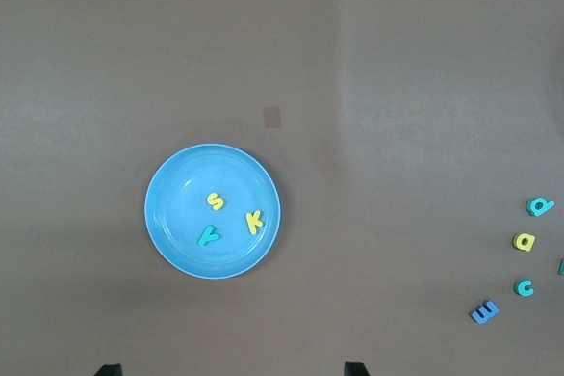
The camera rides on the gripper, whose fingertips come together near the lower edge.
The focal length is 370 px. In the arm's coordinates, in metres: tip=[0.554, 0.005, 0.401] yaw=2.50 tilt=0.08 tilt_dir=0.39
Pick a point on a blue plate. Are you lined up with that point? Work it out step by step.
Blue plate: at (212, 200)
Where the gripper would land: (263, 227)
Offset right in the picture ≈ -0.075 m
Offset up in the picture ≈ 0.042 m
Picture right, in the arm's axes = (cos(yaw), sin(yaw)) = (cos(2.50), sin(2.50)) = (-0.801, 0.598)
Picture up, in the arm's axes = (-sin(yaw), cos(yaw)) = (-0.598, -0.801)
Move = offset right × picture right + offset up × picture up = -0.075 × (-0.801, 0.598) + 0.042 × (-0.598, -0.801) = (0.035, -0.078) m
Target = tip + move = (0.554, 0.005) + (0.035, -0.078) = (0.589, -0.073) m
Length of the move = √(0.035² + (-0.078)²) = 0.085 m
Lined up (within 0.02 m)? 0.085 ≥ 0.02, so no
